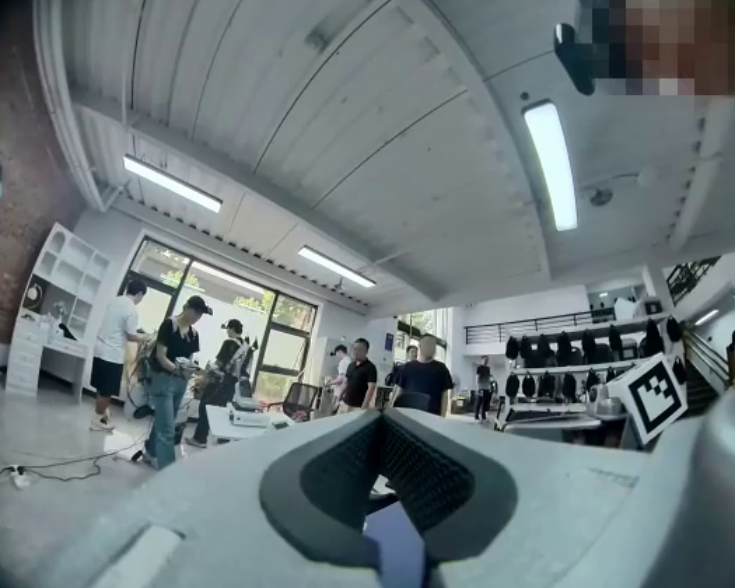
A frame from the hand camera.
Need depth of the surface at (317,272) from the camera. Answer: Its depth is about 402.2 centimeters.
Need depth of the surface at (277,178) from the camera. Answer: Its depth is about 201.2 centimeters.
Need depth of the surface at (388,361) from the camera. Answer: Its depth is about 563.9 centimeters.
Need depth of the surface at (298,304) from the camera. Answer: Its depth is about 458.1 centimeters.
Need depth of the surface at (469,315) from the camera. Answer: Its depth is about 629.0 centimeters.
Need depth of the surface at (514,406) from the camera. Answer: Its depth is about 194.0 centimeters.
